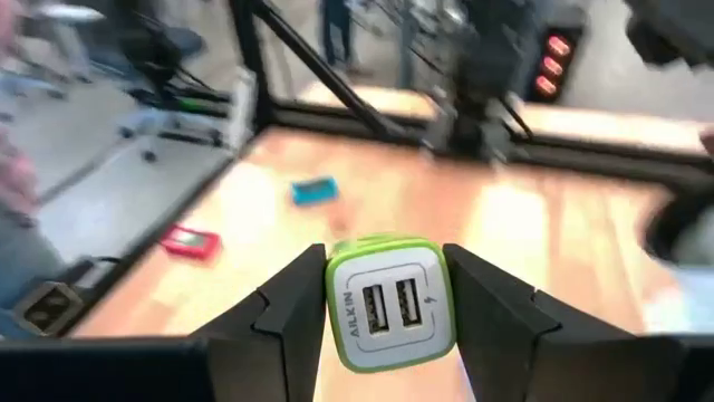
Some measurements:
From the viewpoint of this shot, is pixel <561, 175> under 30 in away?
Yes.

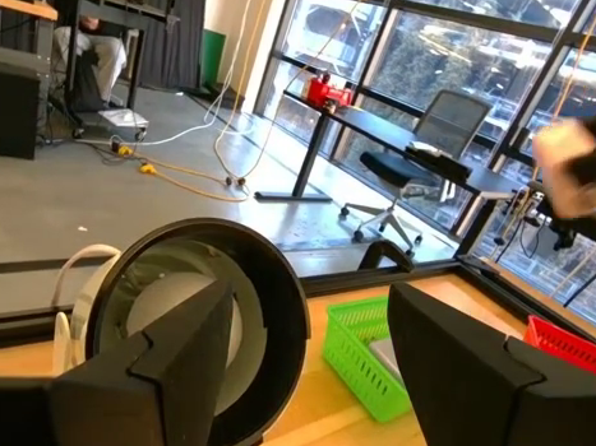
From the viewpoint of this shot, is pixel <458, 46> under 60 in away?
No.

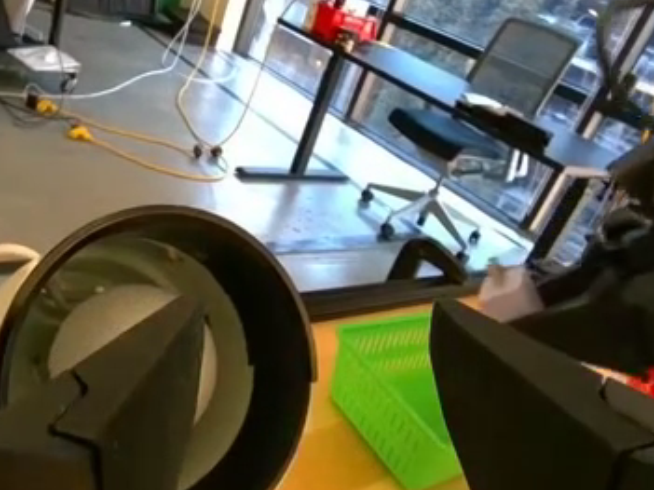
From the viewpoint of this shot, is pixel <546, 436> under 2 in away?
No.

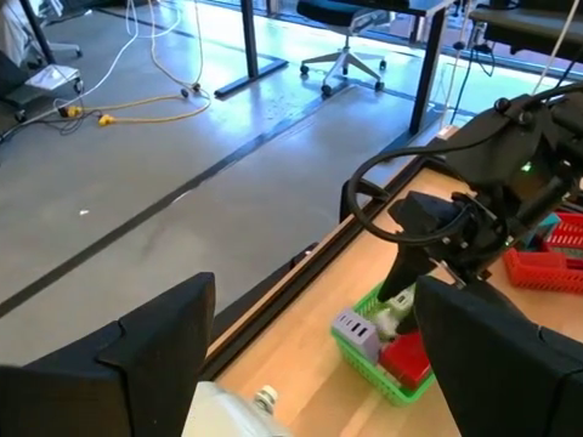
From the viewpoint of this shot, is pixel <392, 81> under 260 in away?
Yes.

